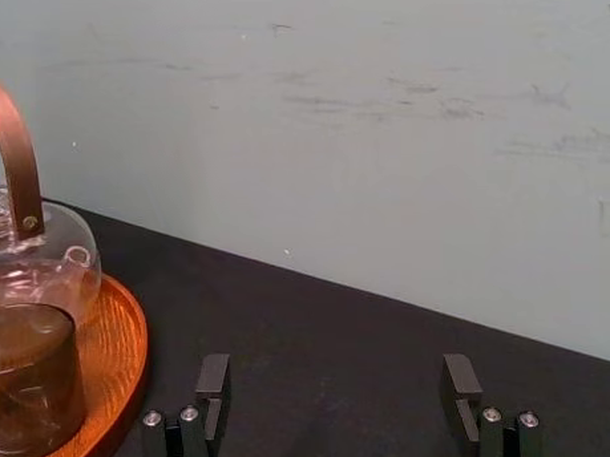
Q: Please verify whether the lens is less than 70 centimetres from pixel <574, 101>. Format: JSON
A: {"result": true}
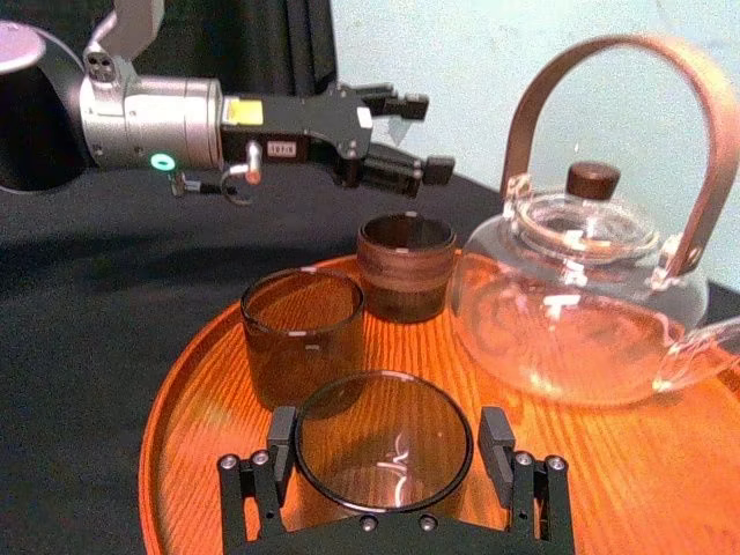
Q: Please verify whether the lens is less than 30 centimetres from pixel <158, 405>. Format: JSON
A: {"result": true}
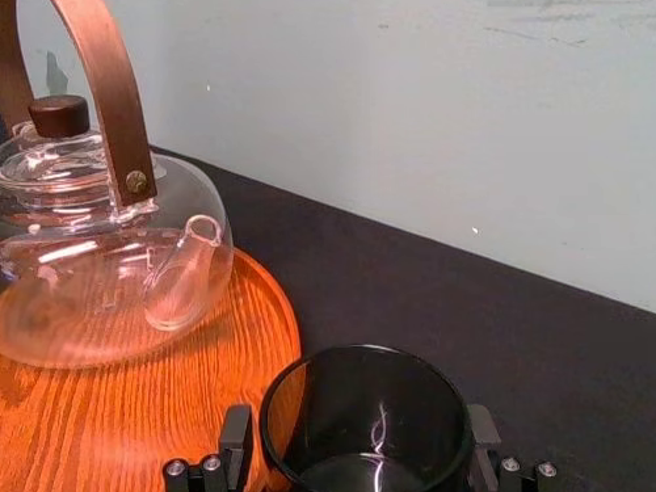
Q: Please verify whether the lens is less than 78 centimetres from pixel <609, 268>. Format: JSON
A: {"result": true}
